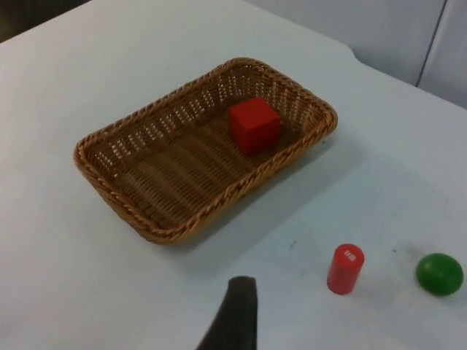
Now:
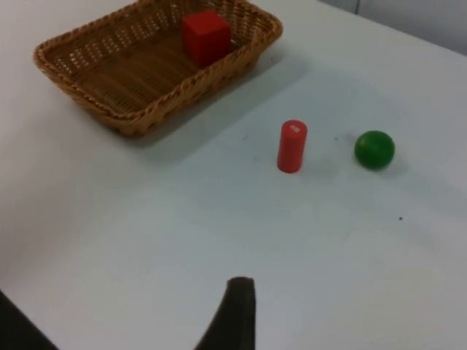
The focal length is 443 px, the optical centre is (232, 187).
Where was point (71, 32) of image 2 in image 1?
[114, 124]
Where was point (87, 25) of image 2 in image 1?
[131, 115]
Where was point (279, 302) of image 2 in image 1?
out of view
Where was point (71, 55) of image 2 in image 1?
[113, 147]
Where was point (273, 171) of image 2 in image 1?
[323, 291]
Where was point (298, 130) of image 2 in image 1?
[354, 257]
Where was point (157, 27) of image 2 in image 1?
[203, 109]
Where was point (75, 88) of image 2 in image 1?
[115, 196]
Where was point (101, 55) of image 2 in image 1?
[143, 144]
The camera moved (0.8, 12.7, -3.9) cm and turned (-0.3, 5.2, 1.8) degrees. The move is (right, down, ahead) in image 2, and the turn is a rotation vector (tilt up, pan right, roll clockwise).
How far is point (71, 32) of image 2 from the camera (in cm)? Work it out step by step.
Match in image 1: (114, 124)
Lens distortion: small
With the camera's turn undone = (114, 124) rotated by (0.3, -5.2, -1.8) degrees = (68, 124)
Parallax in y = 124 − 32 = 92 px
Pixels from centre = 124 − 187 = -63 px
Depth = (focal length × move down − pixels from centre × move ahead) ÷ parallax = (443 × 12.7 − (-63) × (-3.9)) ÷ 92 = (5626.1 − 245.7) ÷ 92 = 5380.4 ÷ 92 = 58.5 cm
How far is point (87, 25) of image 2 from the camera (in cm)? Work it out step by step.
Match in image 1: (131, 115)
Lens distortion: small
With the camera's turn undone = (131, 115) rotated by (0.3, -5.2, -1.8) degrees = (85, 115)
Parallax in y = 115 − 25 = 90 px
Pixels from centre = 115 − 187 = -72 px
Depth = (focal length × move down − pixels from centre × move ahead) ÷ parallax = (443 × 12.7 − (-72) × (-3.9)) ÷ 90 = (5626.1 − 280.8) ÷ 90 = 5345.3 ÷ 90 = 59.4 cm
